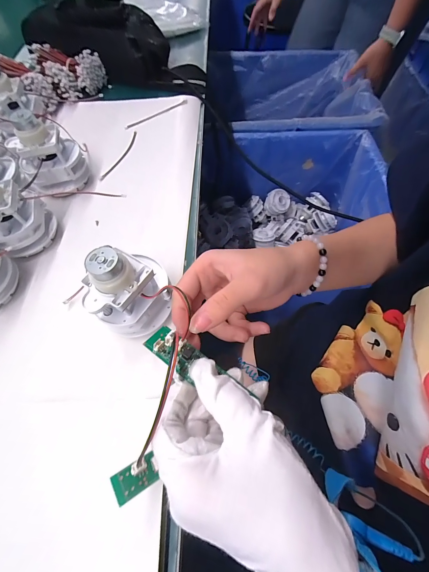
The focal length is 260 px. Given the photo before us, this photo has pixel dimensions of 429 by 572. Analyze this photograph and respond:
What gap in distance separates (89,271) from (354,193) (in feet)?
2.35

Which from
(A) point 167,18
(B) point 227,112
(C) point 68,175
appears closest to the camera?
(C) point 68,175

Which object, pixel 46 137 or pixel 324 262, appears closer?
pixel 324 262

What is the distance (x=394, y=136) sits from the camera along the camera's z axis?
1379mm

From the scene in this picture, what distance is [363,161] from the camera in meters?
0.64

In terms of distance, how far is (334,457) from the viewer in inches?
11.02

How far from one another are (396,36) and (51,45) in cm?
83.1

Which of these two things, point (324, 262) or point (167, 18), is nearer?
point (324, 262)

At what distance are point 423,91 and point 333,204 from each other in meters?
1.09

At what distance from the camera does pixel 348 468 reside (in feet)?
0.88

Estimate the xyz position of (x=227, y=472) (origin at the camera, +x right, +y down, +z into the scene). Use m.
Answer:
(0.006, 0.088, 0.122)

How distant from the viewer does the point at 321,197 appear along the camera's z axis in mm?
762

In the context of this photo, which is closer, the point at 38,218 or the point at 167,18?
the point at 38,218

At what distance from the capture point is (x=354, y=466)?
0.27 m

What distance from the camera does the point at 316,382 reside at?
11.84 inches

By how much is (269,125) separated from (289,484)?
0.76 m

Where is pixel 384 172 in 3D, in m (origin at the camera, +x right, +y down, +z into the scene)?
(0.386, -0.257, 0.584)

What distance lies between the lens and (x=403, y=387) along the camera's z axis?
207mm

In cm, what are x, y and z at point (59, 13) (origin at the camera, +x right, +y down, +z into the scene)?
(-25.4, -44.6, 42.3)

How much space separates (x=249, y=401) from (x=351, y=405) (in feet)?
0.67

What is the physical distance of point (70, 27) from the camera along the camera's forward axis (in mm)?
425

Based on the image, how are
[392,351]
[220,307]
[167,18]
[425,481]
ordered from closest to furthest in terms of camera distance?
1. [220,307]
2. [425,481]
3. [392,351]
4. [167,18]

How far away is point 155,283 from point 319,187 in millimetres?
721
